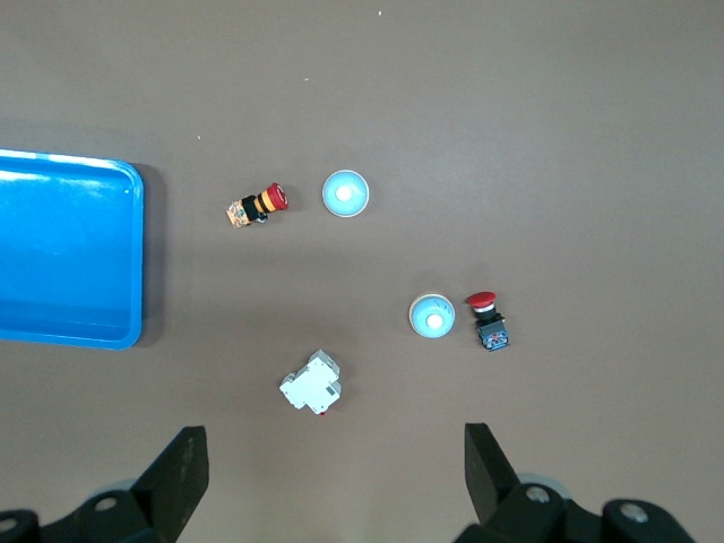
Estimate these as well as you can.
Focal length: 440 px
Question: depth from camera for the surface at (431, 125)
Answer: 0.591 metres

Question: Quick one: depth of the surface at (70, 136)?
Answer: 0.601 metres

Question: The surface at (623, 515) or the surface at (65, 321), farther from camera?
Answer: the surface at (65, 321)

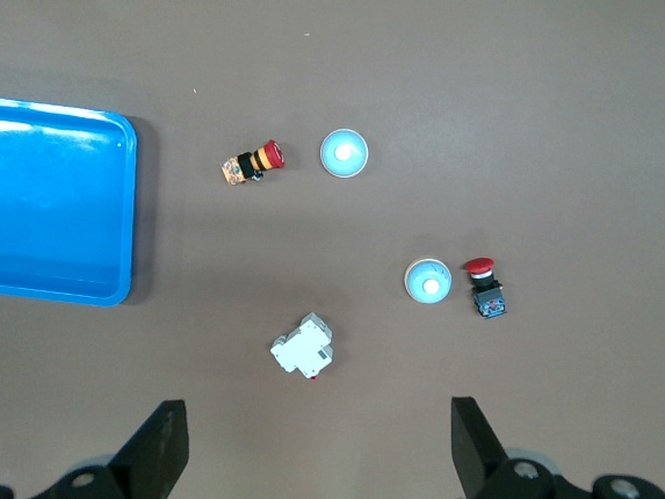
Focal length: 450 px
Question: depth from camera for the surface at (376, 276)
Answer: 0.633 metres

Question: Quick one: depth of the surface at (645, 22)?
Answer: 0.556 metres

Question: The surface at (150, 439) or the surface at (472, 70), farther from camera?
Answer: the surface at (472, 70)

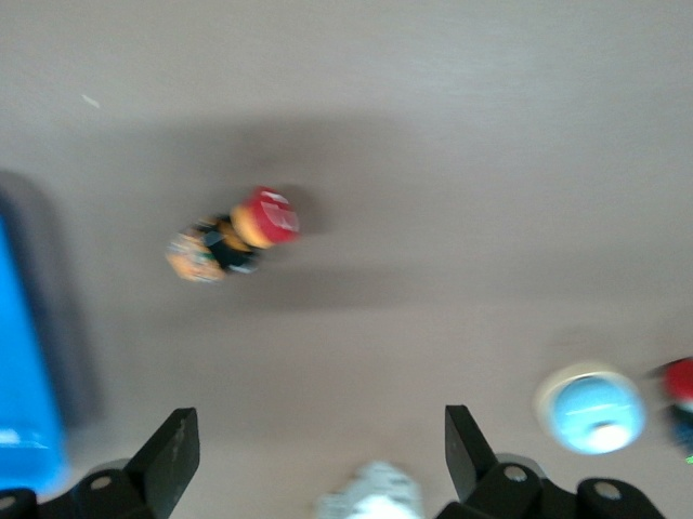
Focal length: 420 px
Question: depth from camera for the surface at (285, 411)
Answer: 0.339 metres

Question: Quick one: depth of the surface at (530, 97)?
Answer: 0.250 metres

